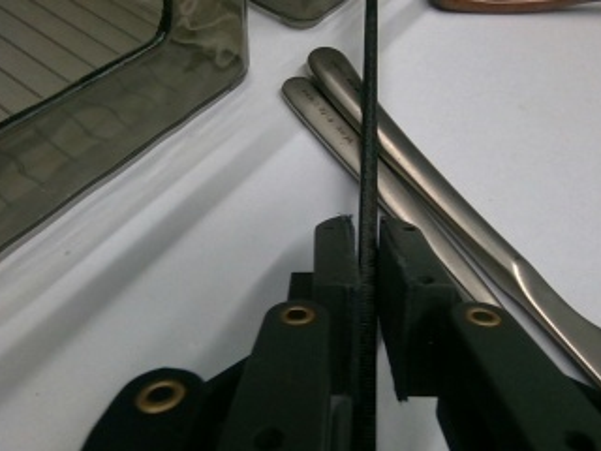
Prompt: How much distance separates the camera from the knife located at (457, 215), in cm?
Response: about 12.1 cm

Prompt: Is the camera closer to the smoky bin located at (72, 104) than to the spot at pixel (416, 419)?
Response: no

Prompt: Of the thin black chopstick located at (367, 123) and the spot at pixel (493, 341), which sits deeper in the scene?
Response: the thin black chopstick located at (367, 123)

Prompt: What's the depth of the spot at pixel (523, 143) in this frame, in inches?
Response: about 5.6 in

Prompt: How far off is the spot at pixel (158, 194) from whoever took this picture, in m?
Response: about 0.125 m

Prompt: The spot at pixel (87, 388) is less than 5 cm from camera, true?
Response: no

